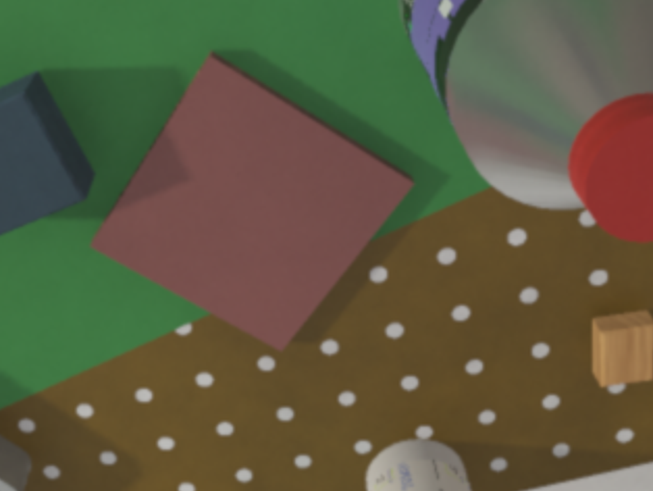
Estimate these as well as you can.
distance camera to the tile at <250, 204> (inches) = 15.8
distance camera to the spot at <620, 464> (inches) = 19.2
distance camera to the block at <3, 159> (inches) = 14.3
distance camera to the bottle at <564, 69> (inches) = 9.3
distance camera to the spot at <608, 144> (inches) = 8.4
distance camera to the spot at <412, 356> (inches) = 17.7
